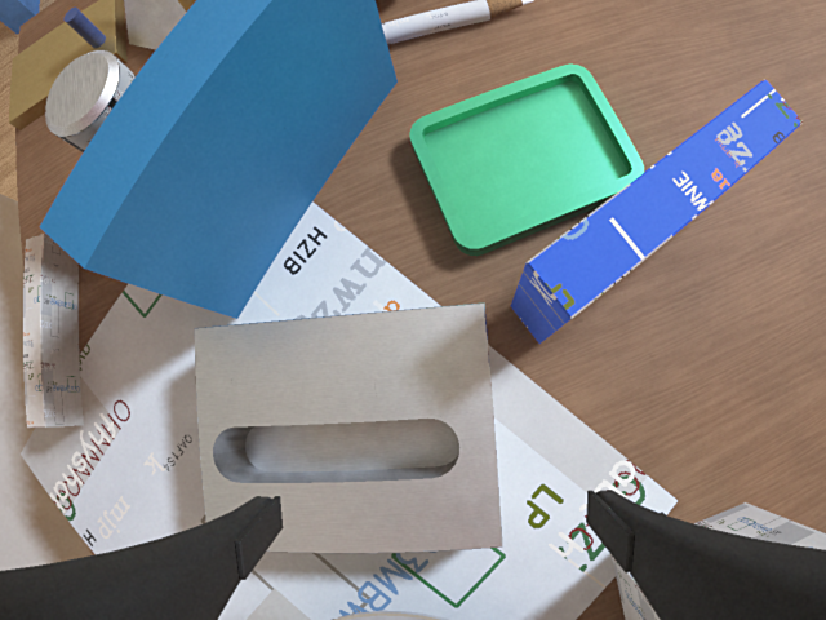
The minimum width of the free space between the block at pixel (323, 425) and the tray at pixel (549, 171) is 4 centimetres.
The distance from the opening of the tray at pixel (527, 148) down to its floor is 1 centimetre.
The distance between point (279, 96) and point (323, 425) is 19 centimetres.
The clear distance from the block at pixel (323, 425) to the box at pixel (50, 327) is 13 centimetres.
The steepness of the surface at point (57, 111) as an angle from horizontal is 0 deg.
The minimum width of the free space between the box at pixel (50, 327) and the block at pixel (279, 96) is 11 centimetres.
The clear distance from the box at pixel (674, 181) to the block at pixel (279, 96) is 15 centimetres.
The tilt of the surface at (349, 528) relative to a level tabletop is 0 deg.
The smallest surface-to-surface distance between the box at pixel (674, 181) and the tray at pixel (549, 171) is 1 centimetre.
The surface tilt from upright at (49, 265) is 1 deg.
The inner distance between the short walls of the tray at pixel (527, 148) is 11 centimetres.
